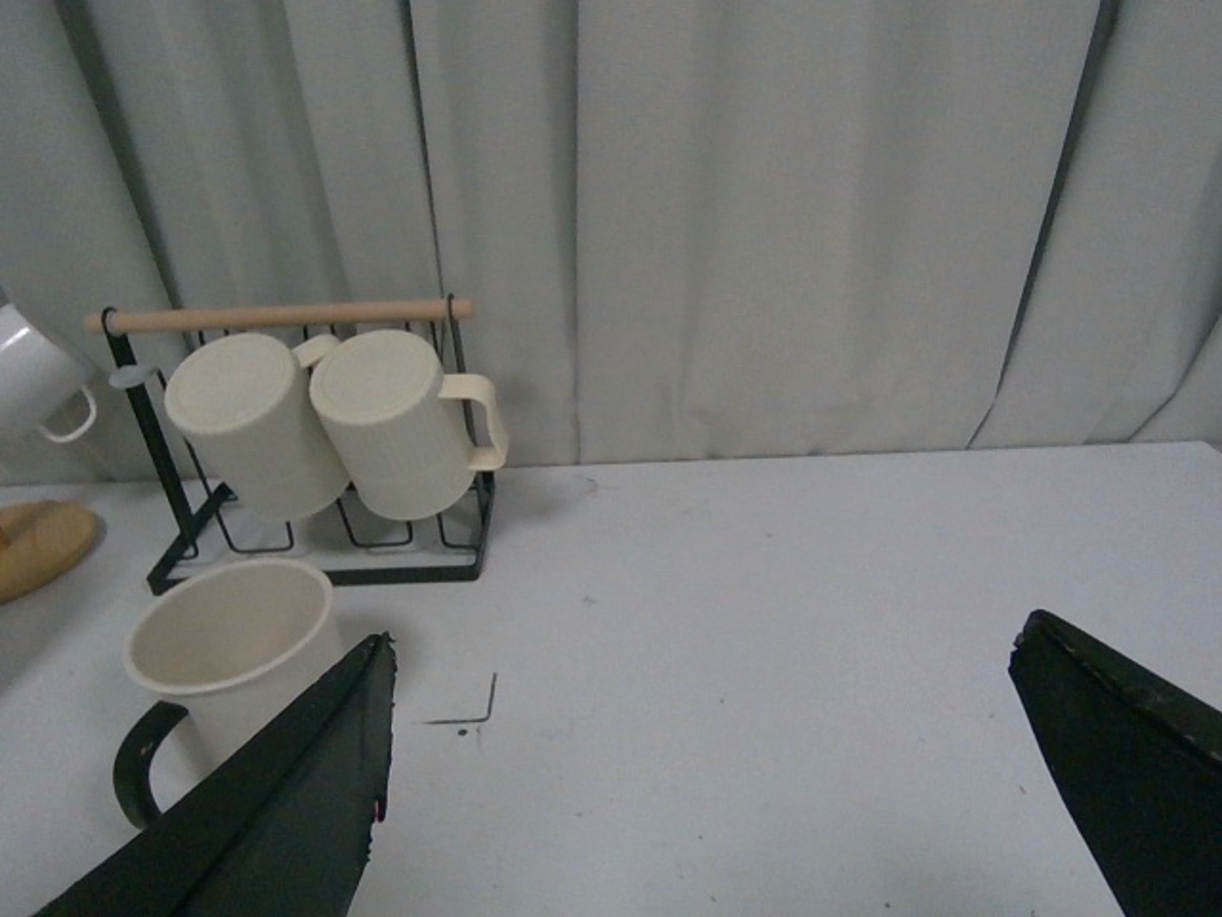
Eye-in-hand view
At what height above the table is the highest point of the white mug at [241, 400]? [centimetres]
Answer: Its top is 17.1 centimetres up.
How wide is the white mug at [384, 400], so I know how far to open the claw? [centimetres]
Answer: That'd be about 9.3 centimetres.
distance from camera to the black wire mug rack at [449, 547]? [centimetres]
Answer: 54.1 centimetres, roughly.
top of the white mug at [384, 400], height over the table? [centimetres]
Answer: It reaches 16.9 centimetres.
